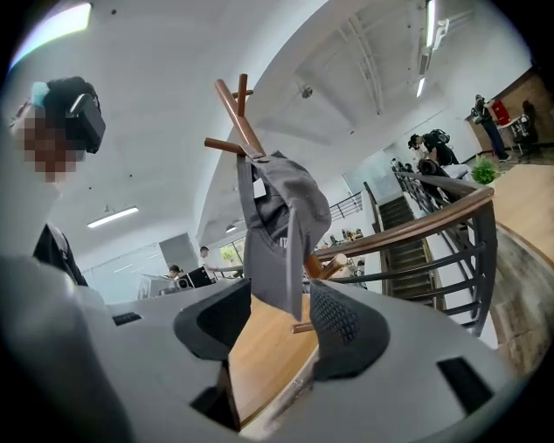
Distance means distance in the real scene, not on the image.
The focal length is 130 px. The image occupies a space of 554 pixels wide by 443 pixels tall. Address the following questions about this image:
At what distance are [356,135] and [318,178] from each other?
204.9 cm

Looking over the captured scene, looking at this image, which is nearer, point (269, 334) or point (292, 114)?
point (269, 334)

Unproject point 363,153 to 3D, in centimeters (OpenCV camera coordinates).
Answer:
(280.6, -222.0, 355.6)

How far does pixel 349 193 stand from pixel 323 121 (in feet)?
8.999

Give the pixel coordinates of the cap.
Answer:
[282, 226]

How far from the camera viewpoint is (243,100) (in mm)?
270

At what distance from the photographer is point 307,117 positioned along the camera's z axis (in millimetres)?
2205

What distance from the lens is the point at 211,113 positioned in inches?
44.64

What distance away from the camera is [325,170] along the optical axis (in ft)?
14.699

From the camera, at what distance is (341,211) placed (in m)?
4.505

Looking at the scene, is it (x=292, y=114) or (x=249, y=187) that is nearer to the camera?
(x=249, y=187)

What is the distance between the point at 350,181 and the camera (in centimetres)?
432.1

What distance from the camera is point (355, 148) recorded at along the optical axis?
11.461ft

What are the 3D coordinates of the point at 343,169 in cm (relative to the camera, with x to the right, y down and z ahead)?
(238.7, -184.0, 422.9)

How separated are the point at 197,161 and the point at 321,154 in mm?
3545

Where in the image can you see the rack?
(246, 128)

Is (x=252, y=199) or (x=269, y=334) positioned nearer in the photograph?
(x=252, y=199)

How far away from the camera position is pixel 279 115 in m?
1.872

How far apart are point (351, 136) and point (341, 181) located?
1.664 meters
